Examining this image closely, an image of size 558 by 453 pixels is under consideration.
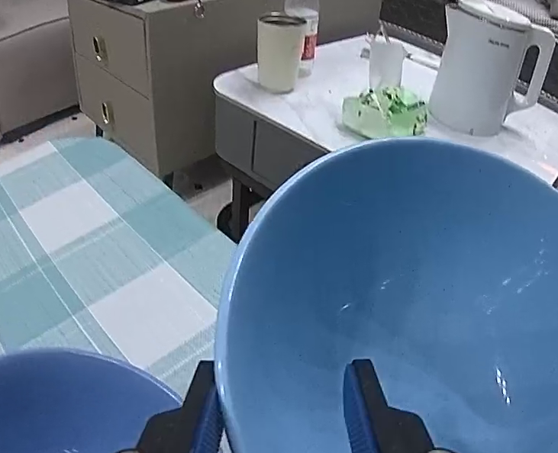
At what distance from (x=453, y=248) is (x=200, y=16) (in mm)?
803

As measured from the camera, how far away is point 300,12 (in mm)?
803

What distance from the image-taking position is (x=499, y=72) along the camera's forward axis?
27.76 inches

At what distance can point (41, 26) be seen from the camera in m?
1.14

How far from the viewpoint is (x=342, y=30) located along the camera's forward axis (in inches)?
44.33

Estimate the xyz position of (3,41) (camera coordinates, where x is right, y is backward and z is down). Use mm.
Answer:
(-771, -1078, -529)

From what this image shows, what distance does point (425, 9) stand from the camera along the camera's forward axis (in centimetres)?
143.9

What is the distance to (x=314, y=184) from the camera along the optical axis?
14.9cm

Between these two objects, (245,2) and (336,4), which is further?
(336,4)

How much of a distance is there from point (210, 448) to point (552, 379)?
14.0cm

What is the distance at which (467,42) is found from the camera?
698 millimetres

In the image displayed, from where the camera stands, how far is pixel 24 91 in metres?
1.22

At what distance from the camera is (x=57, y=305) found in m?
0.33

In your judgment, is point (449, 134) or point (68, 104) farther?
point (68, 104)

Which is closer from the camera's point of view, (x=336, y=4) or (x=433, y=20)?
(x=336, y=4)

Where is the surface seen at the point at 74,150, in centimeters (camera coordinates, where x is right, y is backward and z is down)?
(-23.0, -48.8, -8.7)

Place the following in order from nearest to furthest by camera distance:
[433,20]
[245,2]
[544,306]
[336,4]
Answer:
[544,306], [245,2], [336,4], [433,20]

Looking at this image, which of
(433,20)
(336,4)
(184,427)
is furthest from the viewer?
(433,20)

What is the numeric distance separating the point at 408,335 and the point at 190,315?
7.97 inches

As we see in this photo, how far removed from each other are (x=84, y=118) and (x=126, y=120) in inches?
19.78

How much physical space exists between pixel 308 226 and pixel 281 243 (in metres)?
0.01

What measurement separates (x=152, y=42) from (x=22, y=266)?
0.57 metres

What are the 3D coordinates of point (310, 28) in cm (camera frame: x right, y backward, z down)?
(5.6, -81.2, -36.7)
